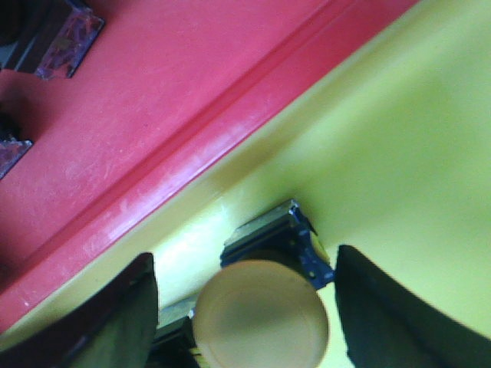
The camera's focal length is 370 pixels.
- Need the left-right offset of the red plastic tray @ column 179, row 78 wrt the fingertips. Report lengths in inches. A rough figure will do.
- From here, 1 in to the left.
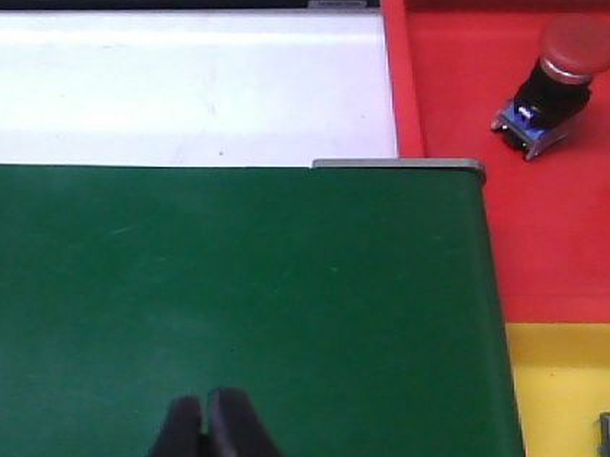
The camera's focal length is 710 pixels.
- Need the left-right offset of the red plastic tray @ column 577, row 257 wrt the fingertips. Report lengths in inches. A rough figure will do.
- From here, 7 in to the right.
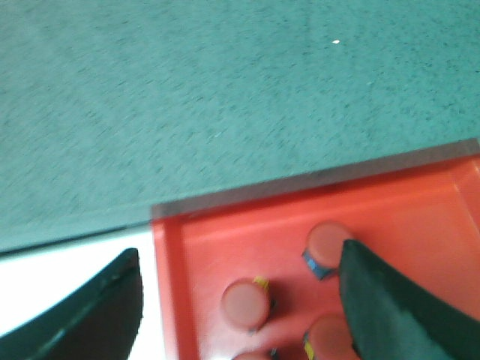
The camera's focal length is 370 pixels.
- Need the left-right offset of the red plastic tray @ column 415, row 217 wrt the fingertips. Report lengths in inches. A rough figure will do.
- From here, 7 in to the right.
